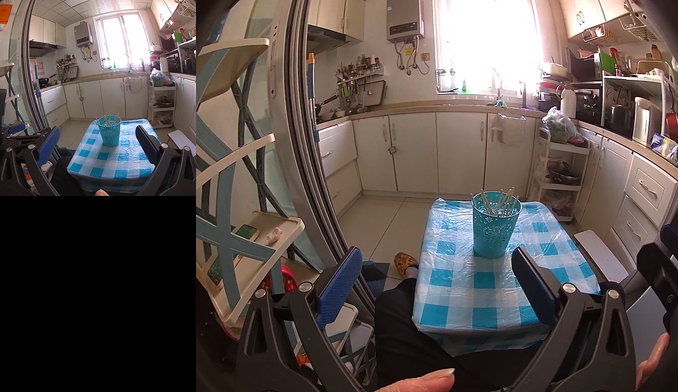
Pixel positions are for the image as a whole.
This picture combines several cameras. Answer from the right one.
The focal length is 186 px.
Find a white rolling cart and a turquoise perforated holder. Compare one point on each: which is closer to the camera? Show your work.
White rolling cart: at (558, 186), depth ≈ 105.3 cm
Turquoise perforated holder: at (495, 228), depth ≈ 43.1 cm
Compare the depths: 43.1 < 105.3
Closer: turquoise perforated holder
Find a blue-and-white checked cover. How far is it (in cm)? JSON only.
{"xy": [461, 289], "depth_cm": 40.9}
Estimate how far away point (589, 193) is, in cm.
93.7
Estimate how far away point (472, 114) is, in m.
1.195
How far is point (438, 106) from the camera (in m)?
1.211
